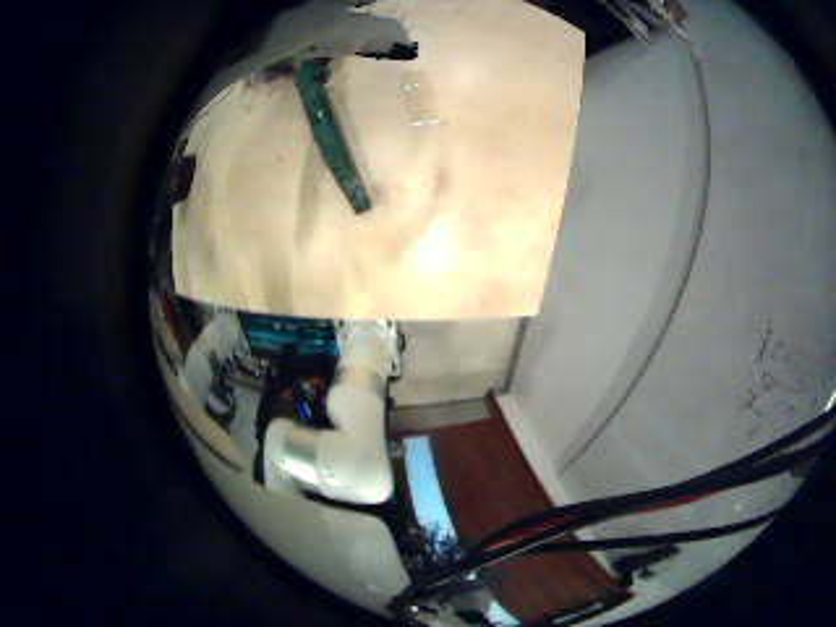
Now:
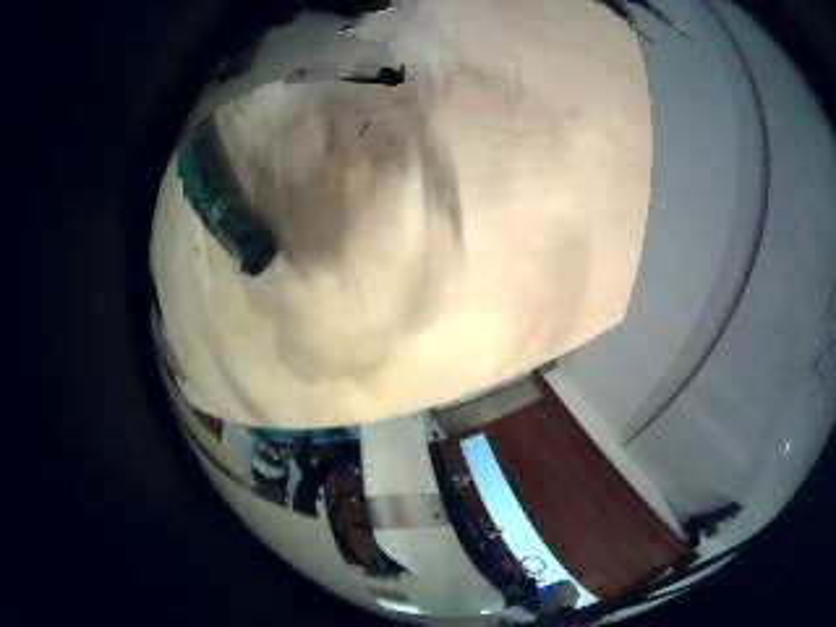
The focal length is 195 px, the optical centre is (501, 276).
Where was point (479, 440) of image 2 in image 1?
[421, 441]
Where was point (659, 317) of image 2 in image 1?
[596, 347]
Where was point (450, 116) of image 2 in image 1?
[453, 187]
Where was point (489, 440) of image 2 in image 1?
[431, 444]
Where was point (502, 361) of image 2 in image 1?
[450, 303]
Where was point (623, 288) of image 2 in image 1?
[532, 288]
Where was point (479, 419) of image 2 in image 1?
[426, 423]
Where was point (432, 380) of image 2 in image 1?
[412, 298]
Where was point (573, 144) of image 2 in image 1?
[502, 205]
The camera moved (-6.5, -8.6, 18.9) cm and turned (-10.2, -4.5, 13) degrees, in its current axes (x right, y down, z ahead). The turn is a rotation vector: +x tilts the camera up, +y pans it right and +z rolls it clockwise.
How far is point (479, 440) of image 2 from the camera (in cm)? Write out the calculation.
In image 1: (421, 441)
Lens distortion: too large to triangulate
Depth by eye ≈ 111.9 cm
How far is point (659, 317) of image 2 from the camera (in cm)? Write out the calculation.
In image 1: (596, 347)
Lens distortion: too large to triangulate
Depth by eye ≈ 60.8 cm
